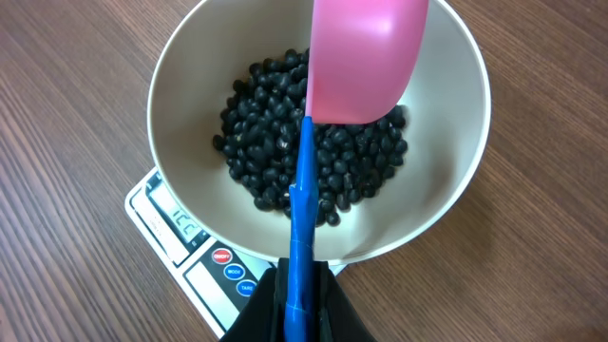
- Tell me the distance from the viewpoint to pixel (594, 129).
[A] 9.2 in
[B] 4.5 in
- [A] 9.2 in
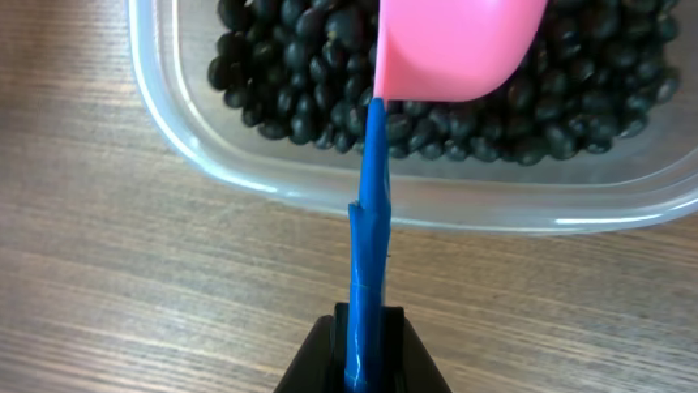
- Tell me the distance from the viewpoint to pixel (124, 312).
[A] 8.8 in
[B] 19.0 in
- [A] 8.8 in
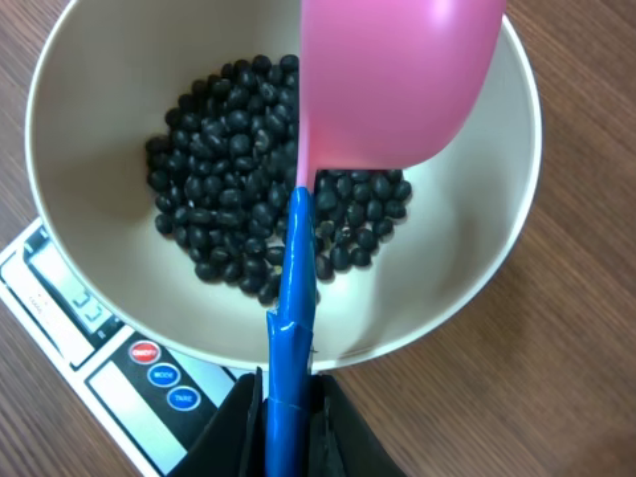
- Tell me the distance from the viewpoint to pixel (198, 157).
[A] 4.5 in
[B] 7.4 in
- [B] 7.4 in
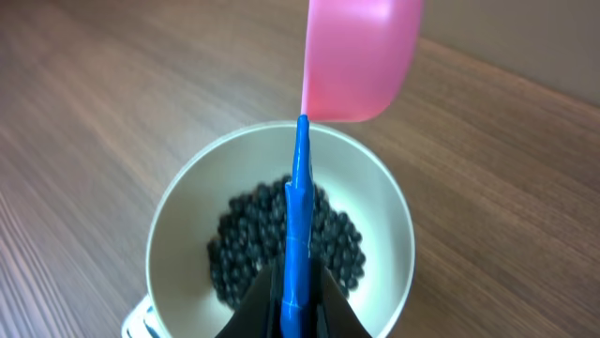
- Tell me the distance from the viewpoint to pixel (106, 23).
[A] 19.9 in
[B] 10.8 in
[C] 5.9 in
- [A] 19.9 in
